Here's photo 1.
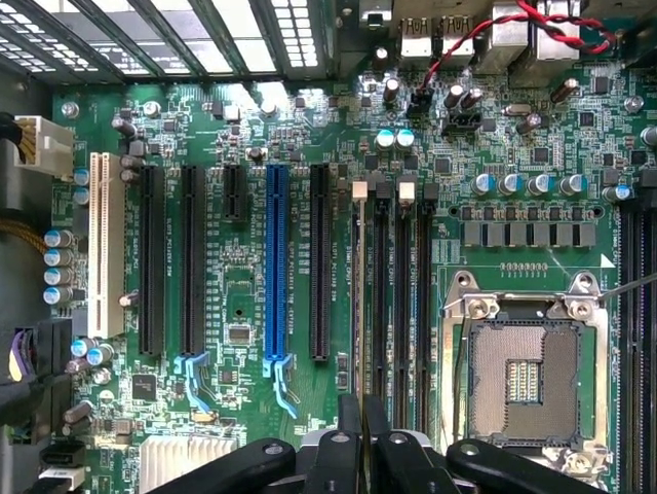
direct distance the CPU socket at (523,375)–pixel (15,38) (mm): 261
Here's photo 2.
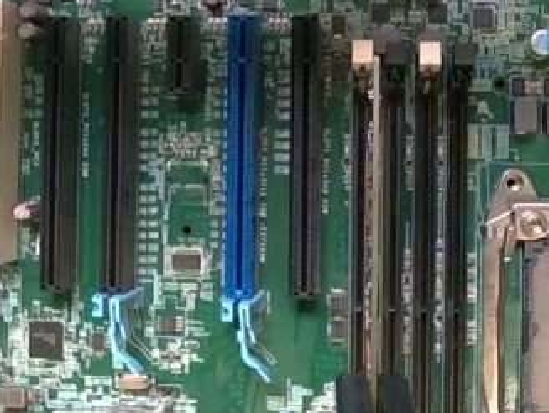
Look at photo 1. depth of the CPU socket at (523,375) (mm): 188
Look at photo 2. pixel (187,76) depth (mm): 213
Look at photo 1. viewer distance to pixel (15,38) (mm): 161
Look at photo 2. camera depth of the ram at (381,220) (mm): 215
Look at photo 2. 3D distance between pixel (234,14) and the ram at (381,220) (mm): 84
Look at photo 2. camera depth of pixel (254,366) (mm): 206
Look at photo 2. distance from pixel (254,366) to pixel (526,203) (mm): 99
